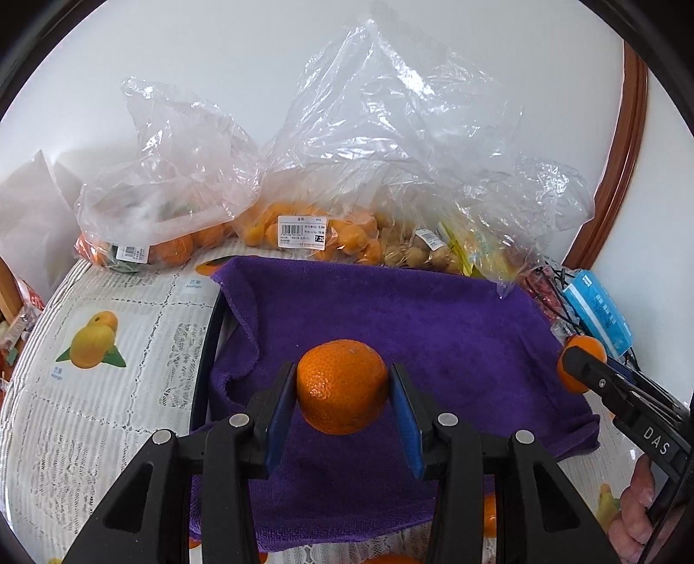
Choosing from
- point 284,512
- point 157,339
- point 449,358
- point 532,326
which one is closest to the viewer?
point 284,512

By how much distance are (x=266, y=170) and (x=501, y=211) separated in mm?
201

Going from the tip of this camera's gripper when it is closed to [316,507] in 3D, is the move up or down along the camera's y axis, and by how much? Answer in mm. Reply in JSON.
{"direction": "down", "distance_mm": 83}

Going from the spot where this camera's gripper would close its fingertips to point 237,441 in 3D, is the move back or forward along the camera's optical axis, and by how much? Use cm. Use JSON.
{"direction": "back", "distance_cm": 6.6}

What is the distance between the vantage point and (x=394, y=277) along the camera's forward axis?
25.3cm

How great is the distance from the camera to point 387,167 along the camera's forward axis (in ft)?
0.73

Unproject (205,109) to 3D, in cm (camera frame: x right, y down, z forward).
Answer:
(-9.7, -13.6, 13.4)

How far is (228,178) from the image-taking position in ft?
0.55

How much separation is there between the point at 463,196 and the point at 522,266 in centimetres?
9.1

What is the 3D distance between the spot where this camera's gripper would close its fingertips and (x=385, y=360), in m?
0.09

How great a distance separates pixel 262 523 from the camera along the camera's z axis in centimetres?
8.6

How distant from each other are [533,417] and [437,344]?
0.12 metres

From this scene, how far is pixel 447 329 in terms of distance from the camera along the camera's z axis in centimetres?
25.1

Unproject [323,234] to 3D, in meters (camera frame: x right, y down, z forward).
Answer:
(-0.021, -0.072, 0.285)

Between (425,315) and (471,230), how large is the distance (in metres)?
0.11

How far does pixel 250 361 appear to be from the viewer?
17.9 cm

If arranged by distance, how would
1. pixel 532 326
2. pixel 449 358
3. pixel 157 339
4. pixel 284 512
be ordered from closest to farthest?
pixel 284 512 < pixel 157 339 < pixel 449 358 < pixel 532 326

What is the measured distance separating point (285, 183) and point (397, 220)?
5.65 inches

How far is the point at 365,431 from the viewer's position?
0.532ft

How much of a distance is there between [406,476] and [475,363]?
0.13 m

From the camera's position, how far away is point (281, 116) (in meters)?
0.29

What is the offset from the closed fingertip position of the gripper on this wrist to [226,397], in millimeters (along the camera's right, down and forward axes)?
(-68, 22, 8)

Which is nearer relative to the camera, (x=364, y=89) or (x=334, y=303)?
(x=364, y=89)

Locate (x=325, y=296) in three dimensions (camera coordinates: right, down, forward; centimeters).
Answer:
(-1.5, -0.4, 24.3)

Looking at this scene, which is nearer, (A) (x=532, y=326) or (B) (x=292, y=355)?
(B) (x=292, y=355)

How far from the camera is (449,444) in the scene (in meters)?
0.06
